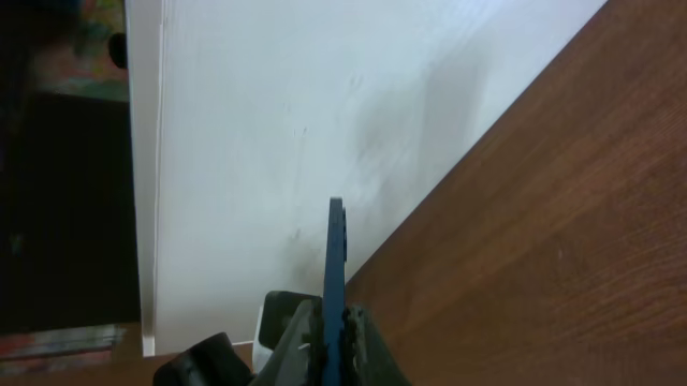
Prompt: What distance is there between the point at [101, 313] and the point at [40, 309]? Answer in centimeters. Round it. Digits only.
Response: 21

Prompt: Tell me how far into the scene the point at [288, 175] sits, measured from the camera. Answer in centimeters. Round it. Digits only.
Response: 42

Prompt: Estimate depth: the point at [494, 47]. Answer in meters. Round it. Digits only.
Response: 0.34

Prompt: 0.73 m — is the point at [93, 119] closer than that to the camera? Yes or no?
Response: No

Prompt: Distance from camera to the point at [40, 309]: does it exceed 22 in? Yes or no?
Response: Yes

